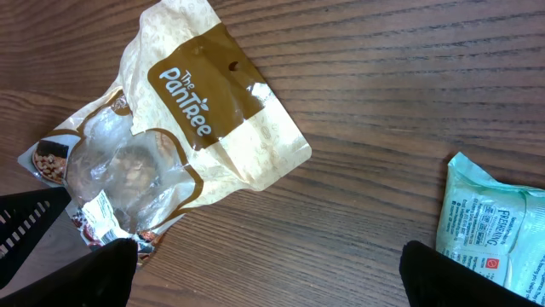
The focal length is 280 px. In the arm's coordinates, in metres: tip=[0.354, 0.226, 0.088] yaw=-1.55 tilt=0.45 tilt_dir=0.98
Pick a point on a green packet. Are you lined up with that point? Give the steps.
Green packet: at (490, 229)
Spot straight below the gripper: (324, 182)
Offset right in the image ≈ 0.085 m
Offset up in the image ≈ -0.007 m
Image right, in the arm's axes = (cos(yaw), sin(yaw)) = (cos(-1.55), sin(-1.55)) = (0.021, -1.000)
Image up, in the arm's axes = (-sin(yaw), cos(yaw)) = (1.000, 0.021)
Move = offset right * image right + offset up * image up = 0.085 * (0.021, -1.000) + (-0.007) * (1.000, 0.021) = (-0.005, -0.085) m
New position = tip + move = (0.354, 0.226) + (-0.005, -0.085) = (0.349, 0.141) m
Distance to move = sqrt((-0.005)^2 + (-0.085)^2) = 0.085 m
Lined up (within 0.02 m)? 0.085 >= 0.02, so no
